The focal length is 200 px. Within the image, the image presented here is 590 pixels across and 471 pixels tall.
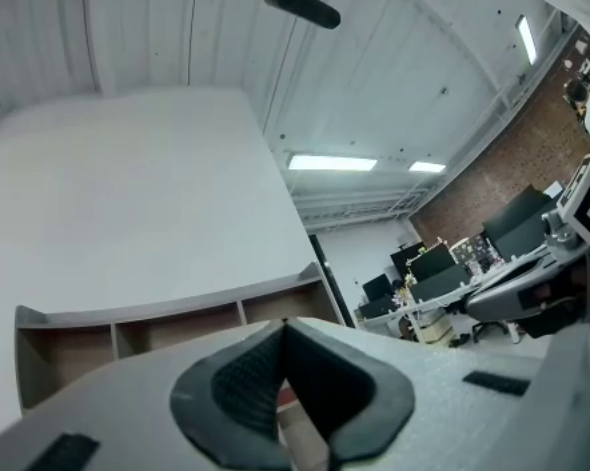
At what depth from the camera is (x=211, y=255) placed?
64.6cm

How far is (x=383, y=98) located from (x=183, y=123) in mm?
2242

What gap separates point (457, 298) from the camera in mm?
1938

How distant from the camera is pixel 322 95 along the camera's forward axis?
1.758m

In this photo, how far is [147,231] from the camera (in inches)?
23.50

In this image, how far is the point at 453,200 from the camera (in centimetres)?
415.0

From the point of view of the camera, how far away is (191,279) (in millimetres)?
584

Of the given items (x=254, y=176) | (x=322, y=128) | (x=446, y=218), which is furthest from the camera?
(x=446, y=218)

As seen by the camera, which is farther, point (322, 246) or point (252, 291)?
point (322, 246)

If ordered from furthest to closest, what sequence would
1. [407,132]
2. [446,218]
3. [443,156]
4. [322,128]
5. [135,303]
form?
1. [446,218]
2. [443,156]
3. [407,132]
4. [322,128]
5. [135,303]

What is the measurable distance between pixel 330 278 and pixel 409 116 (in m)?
3.091

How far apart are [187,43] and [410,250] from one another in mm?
4798

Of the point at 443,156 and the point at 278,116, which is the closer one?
the point at 278,116

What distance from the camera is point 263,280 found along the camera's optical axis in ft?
2.197

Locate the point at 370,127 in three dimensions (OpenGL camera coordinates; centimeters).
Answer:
(101.0, 140.2, -236.8)

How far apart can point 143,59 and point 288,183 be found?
2160mm

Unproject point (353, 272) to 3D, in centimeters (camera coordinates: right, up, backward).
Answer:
(121.7, -78.8, -416.4)

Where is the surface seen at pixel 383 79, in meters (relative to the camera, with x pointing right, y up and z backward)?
(1.010, 1.690, -1.771)

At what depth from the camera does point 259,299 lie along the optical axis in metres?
0.557

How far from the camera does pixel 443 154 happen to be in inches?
144.32

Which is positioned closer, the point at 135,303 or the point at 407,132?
the point at 135,303

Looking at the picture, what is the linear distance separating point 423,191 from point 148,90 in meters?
5.695

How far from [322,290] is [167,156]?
86.7 centimetres
